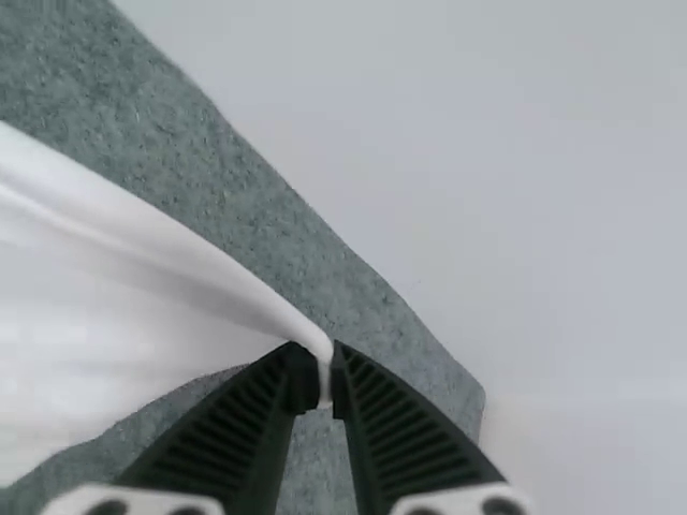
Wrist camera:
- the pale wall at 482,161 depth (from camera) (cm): 27.6
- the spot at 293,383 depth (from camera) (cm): 11.5
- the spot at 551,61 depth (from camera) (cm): 22.1
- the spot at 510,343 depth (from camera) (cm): 42.1
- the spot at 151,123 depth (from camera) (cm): 26.6
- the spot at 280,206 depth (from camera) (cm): 33.0
